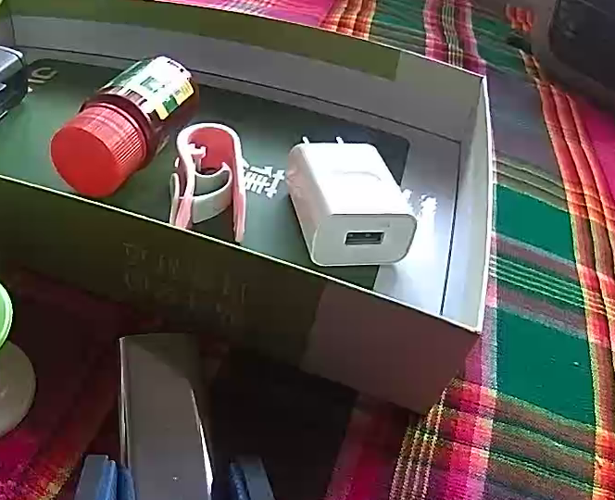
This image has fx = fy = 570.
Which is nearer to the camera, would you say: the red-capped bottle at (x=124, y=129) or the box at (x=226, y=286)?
The box
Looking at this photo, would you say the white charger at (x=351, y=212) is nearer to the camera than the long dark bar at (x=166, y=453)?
Nope
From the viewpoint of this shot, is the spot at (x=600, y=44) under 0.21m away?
Nope
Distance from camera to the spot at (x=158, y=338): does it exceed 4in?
Yep
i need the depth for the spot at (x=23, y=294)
152mm
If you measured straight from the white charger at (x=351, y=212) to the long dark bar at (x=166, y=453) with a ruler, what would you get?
88mm
